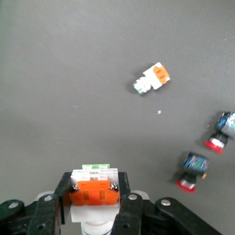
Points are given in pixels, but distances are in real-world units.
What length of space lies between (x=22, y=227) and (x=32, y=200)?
386 millimetres

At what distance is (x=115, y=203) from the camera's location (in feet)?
0.460

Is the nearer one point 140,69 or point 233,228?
point 140,69

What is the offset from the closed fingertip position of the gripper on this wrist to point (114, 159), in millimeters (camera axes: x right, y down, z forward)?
(13, 25, 244)

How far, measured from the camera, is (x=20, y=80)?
0.372 meters

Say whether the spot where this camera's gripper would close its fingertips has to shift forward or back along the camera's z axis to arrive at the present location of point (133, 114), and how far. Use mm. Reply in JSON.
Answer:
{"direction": "forward", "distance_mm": 223}

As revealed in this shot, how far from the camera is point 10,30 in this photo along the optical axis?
1.154ft

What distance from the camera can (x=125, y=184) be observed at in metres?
0.137

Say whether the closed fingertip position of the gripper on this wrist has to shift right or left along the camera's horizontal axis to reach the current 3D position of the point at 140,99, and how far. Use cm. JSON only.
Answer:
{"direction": "right", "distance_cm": 6.4}

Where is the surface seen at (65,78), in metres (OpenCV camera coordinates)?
(-0.102, -0.077, 0.371)

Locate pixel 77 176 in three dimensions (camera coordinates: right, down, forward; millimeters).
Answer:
(-32, 46, 146)

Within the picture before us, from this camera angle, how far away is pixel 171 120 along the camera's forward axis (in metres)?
0.388

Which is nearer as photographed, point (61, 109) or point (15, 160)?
point (61, 109)

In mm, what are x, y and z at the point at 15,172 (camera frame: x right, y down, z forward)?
(-231, 125, 417)

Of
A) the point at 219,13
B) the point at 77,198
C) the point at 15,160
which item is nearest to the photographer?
the point at 77,198

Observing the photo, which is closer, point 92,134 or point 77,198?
point 77,198

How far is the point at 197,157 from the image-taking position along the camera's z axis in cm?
37.8

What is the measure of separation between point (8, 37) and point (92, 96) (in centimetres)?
19.6

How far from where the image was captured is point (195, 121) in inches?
15.27

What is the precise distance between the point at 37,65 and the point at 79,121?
139 mm

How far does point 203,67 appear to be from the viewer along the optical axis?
1.200ft

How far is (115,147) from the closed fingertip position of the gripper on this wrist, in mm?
239

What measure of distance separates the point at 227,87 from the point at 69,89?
0.307 m

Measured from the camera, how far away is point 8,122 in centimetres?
39.2

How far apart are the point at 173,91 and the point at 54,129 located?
0.839 feet

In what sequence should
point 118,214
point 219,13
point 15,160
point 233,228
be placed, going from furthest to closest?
1. point 233,228
2. point 15,160
3. point 219,13
4. point 118,214

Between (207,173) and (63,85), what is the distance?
1.159 feet
